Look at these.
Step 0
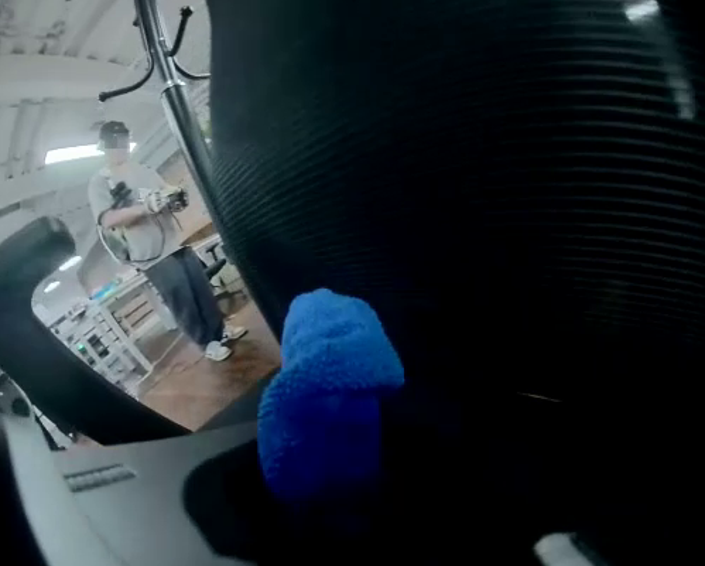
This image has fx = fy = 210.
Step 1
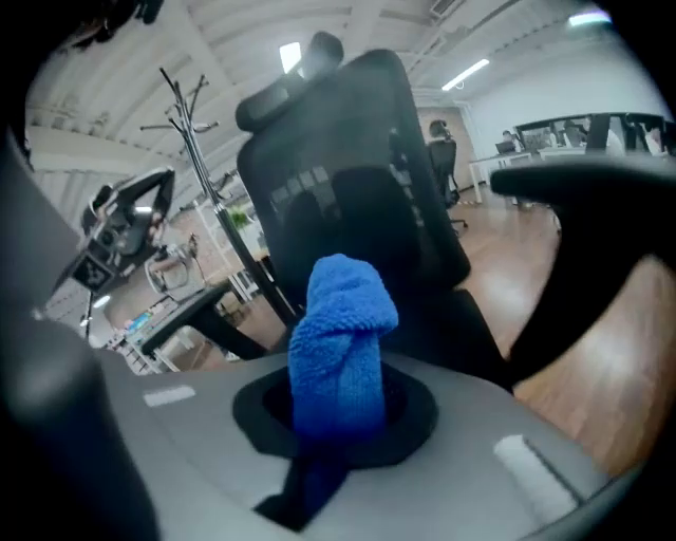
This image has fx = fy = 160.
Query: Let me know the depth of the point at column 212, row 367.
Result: 47.9 in.
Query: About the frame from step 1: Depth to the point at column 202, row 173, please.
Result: 17.4 in.
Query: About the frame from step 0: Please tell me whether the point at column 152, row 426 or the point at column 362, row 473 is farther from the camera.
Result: The point at column 152, row 426.
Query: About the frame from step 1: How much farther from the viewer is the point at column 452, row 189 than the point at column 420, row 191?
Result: 42.1 in.
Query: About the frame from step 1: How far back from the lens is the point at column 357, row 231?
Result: 12.1 in.
